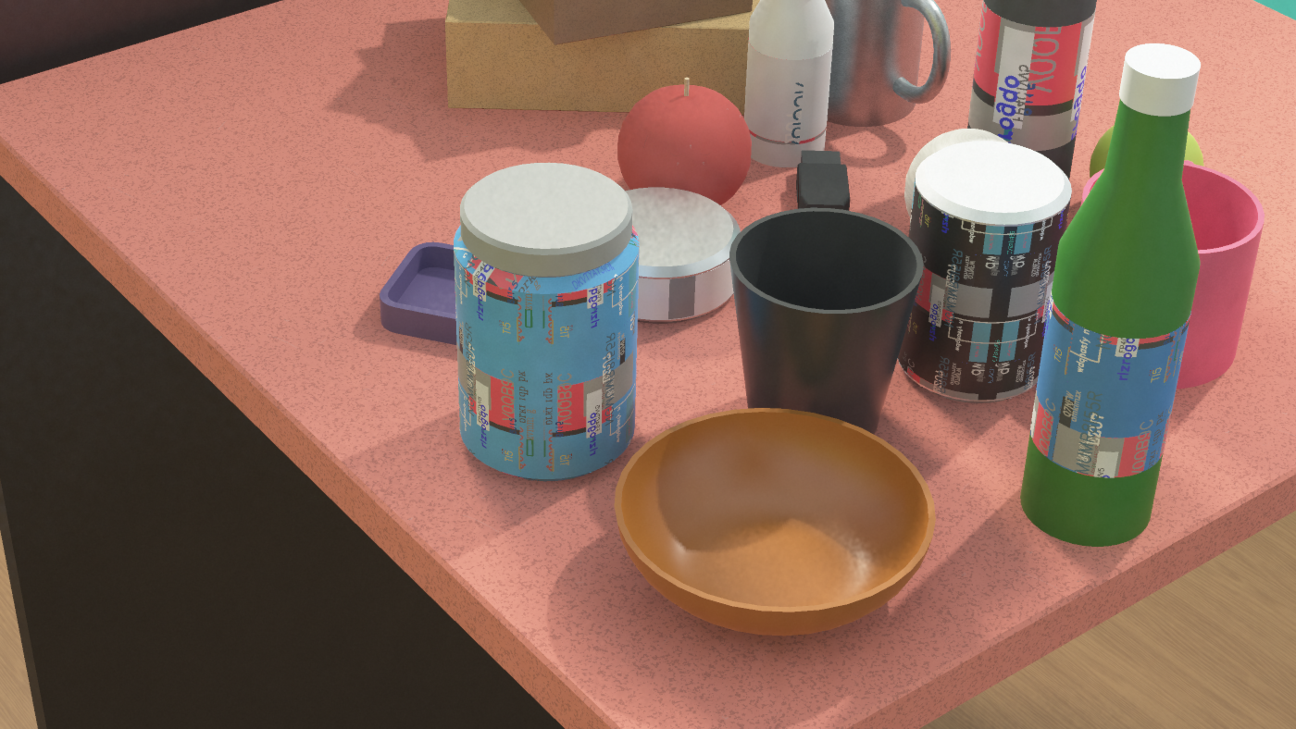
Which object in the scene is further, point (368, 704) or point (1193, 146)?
point (368, 704)

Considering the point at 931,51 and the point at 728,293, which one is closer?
the point at 728,293

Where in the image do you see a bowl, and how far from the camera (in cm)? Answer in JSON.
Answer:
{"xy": [774, 519], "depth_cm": 102.4}

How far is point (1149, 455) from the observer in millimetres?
997

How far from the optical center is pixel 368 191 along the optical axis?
4.119 feet

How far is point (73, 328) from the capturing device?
1487mm

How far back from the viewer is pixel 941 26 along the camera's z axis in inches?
49.90

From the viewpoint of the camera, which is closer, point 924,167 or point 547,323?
point 547,323

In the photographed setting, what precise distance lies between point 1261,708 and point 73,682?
3.708ft

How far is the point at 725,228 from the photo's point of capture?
116.6 cm

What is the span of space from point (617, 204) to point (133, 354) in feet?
2.053

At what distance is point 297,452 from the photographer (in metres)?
1.093

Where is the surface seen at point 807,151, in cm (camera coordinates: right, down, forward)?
(9.0, -12.0, 127.4)

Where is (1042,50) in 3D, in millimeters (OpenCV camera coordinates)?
(209, -166, 1192)

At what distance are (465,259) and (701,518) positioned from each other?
15.8cm

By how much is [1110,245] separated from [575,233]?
229 mm

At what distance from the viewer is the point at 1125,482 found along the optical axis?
1.000 m

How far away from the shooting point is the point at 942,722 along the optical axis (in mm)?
2127

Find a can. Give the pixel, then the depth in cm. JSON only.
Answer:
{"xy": [983, 268], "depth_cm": 105.6}
